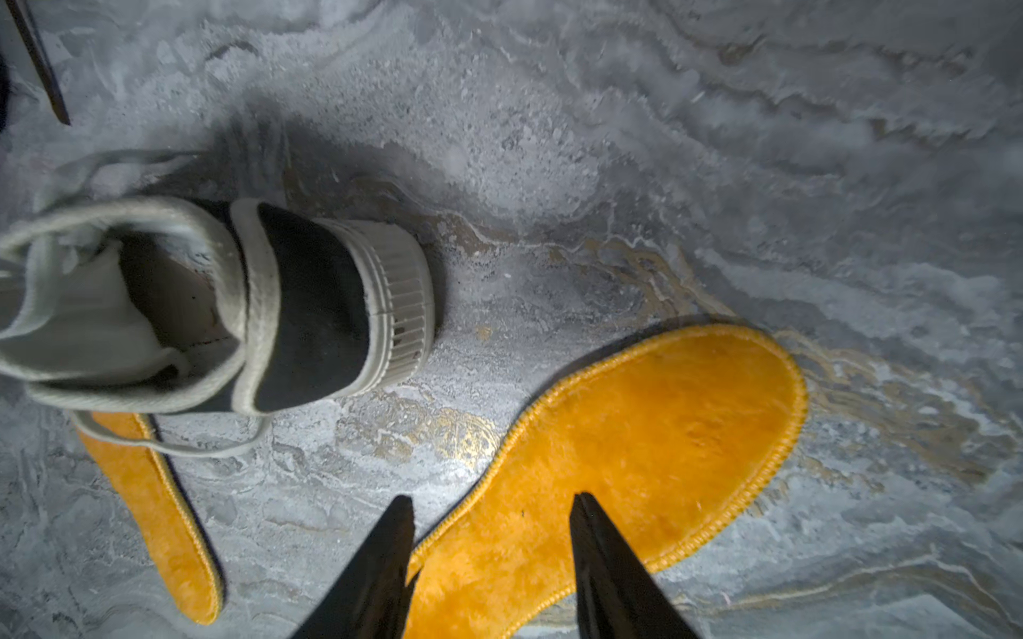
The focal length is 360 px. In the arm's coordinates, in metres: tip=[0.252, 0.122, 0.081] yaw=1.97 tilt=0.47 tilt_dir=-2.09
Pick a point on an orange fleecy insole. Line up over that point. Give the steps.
Orange fleecy insole: at (669, 429)
Where the gripper would land: (542, 419)
Gap right in the image ~ 0.052 m
Gap up in the image ~ 0.002 m
Image right, in the arm's axes = (cos(yaw), sin(yaw)) = (cos(1.97), sin(1.97)) = (-0.389, 0.921)
Image up, in the arm's axes = (-sin(yaw), cos(yaw)) = (-0.921, -0.389)
Move = gap right * image right + gap up * image up = 0.052 * (-0.389, 0.921) + 0.002 * (-0.921, -0.389) = (-0.022, 0.047) m
Target = tip + move = (0.252, 0.122) + (-0.022, 0.047) = (0.230, 0.169) m
Length of the move = sqrt((-0.022)**2 + 0.047**2) = 0.052 m
Lined up before the move (within 0.02 m)? 0.052 >= 0.02, so no
